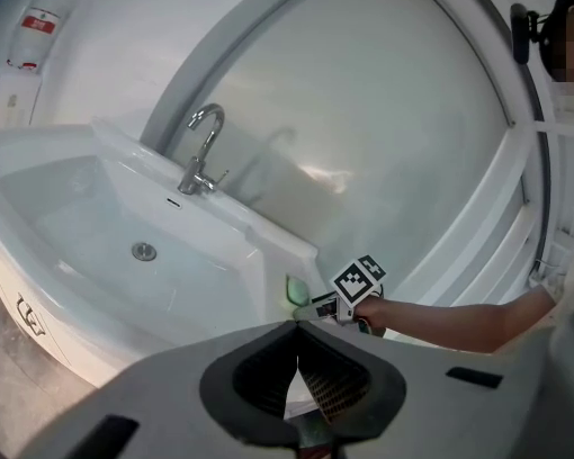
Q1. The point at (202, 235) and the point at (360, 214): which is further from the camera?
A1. the point at (360, 214)

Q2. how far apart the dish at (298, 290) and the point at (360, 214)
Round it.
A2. approx. 54 cm

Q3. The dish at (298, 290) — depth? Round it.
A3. approx. 40 cm

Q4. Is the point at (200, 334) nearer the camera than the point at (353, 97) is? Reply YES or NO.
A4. YES

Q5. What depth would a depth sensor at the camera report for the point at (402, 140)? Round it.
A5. approx. 65 cm

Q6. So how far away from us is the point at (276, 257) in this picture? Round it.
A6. approx. 54 cm

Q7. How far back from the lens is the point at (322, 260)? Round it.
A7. approx. 85 cm

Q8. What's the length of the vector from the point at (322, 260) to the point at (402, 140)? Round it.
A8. approx. 71 cm

